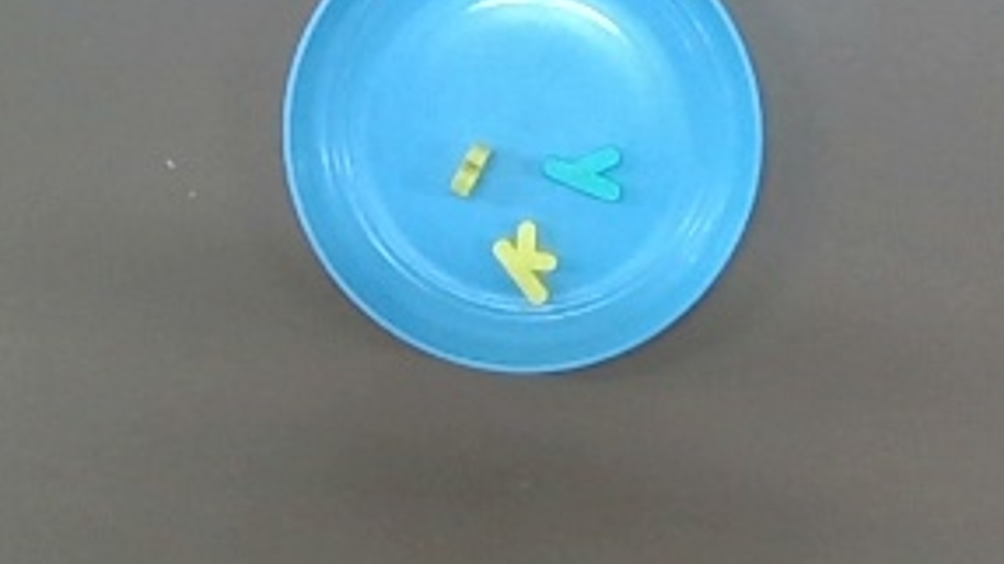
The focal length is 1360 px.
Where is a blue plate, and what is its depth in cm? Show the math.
Position in the image: (522, 26)
Endpoints: (285, 133), (760, 133)
Size in the image = 760 - 285 = 475 px
Physical size ≈ 19.7 cm
Distance from the camera = focal length × physical size / size in the image = 1360 × 19.7 / 475 = 56.4 cm
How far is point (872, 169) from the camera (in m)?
0.588
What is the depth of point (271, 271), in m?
0.594
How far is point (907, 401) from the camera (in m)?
0.602
